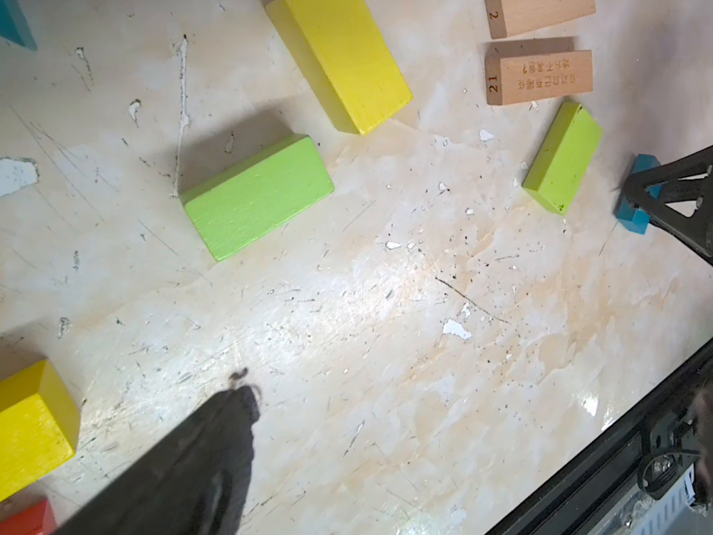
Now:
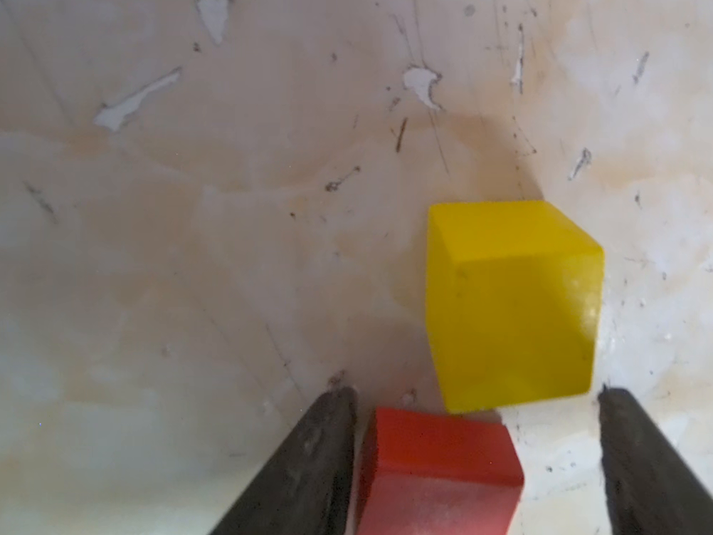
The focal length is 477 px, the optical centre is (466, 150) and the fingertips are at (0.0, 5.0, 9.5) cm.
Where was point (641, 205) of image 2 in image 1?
[123, 323]
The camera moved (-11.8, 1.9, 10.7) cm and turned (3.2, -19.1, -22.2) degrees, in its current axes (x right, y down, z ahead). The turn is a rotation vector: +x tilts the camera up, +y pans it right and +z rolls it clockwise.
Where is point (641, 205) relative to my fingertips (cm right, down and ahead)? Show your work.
Match in image 1: (123, 323)
Lens distortion: small
Corrected for the turn = (123, 323) rotated by (-3.2, 19.1, 22.2) degrees = (282, 227)
Disparity in x = 282 - 641 = -359 px
Pixels from centre = 282 - 466 = -184 px
Depth = (focal length * move right - pixels from centre * move ahead) / disparity = (477 * (-11.8) - (-184) * 10.7) / (-359) = (-5628.6 - (-1968.8)) / (-359) = -3659.8 / (-359) = 10.2 cm
Right of the camera = (x - centre x) * depth / focal length = (641 - 466) * 10.2 / 477 = 3.7 cm
Down from the camera = (y - centre y) * depth / focal length = (205 - 150) * 10.2 / 477 = 1.2 cm
From the fingertips = (right, down, depth) - fingertips = (3.7, 1.2, 10.2) - (0.0, 5.0, 9.5) = (3.7, -3.8, 0.7) cm
Between the fingers? no
